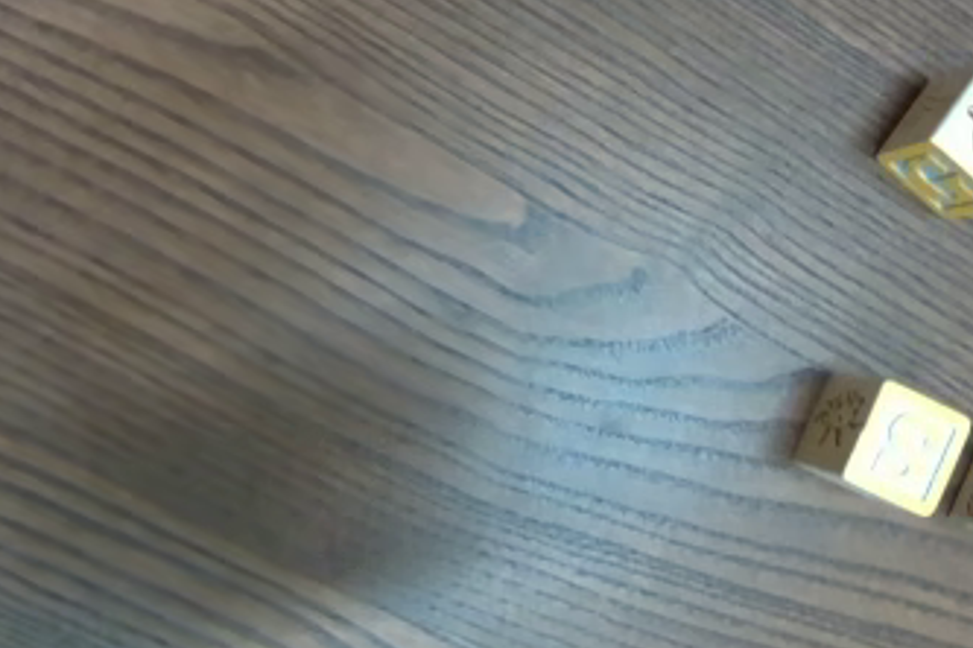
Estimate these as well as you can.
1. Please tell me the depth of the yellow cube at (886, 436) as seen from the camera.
26.1 centimeters
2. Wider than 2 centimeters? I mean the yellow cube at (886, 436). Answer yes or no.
Yes
